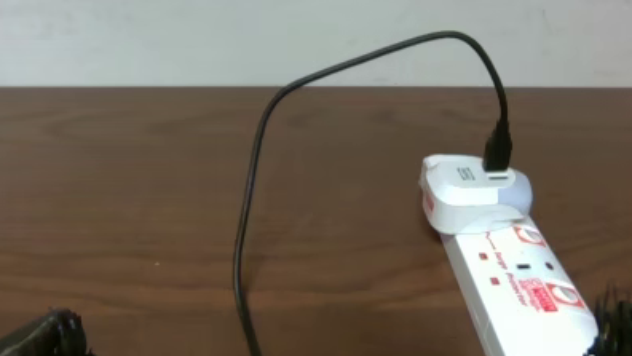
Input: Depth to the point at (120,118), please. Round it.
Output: ~54 cm.
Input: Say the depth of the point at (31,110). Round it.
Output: ~56 cm.
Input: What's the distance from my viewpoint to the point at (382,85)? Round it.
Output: ~62 cm.
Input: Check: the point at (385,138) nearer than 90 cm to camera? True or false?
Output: True.
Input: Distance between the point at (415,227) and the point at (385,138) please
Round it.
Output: ~14 cm.
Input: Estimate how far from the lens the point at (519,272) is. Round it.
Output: ~31 cm.
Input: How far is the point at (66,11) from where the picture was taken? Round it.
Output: ~57 cm.
